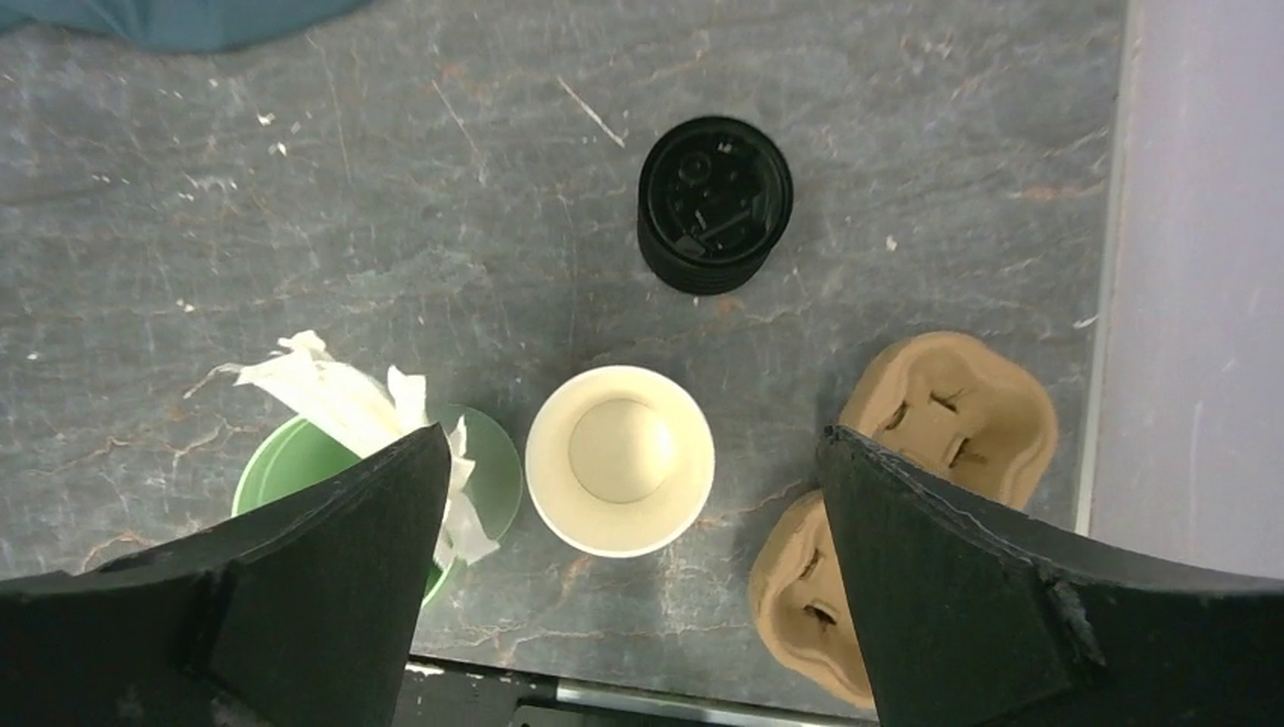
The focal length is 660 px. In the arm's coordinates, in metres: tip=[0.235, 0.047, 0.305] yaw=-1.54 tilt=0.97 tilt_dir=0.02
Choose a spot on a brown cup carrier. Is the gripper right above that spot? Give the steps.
Brown cup carrier: pixel (947, 402)
Where the gripper would land: (634, 427)
Error right in the picture ≈ 0.199 m
Error up in the picture ≈ 0.015 m
Picture right, in the arm's axes = (cos(yaw), sin(yaw)) = (cos(-1.54), sin(-1.54)) = (0.031, -1.000)
Picture up, in the arm's axes = (-sin(yaw), cos(yaw)) = (1.000, 0.031)
Move = error right × picture right + error up × picture up = 0.199 × (0.031, -1.000) + 0.015 × (1.000, 0.031) = (0.021, -0.199) m
Goal = tip + move = (0.235, 0.047) + (0.021, -0.199) = (0.256, -0.152) m
Distance to move = √(0.021² + (-0.199)²) = 0.200 m
Lined up (within 0.02 m)? 0.200 ≥ 0.02, so no
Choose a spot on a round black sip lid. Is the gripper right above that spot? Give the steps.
Round black sip lid: pixel (715, 185)
Where the gripper would land: (634, 427)
Error right in the picture ≈ 0.049 m
Error up in the picture ≈ 0.145 m
Picture right, in the arm's axes = (cos(yaw), sin(yaw)) = (cos(-1.54), sin(-1.54)) = (0.031, -1.000)
Picture up, in the arm's axes = (-sin(yaw), cos(yaw)) = (1.000, 0.031)
Move = error right × picture right + error up × picture up = 0.049 × (0.031, -1.000) + 0.145 × (1.000, 0.031) = (0.147, -0.045) m
Goal = tip + move = (0.235, 0.047) + (0.147, -0.045) = (0.382, 0.002) m
Distance to move = √(0.147² + (-0.045)²) = 0.154 m
Lined up (within 0.02 m)? 0.154 ≥ 0.02, so no
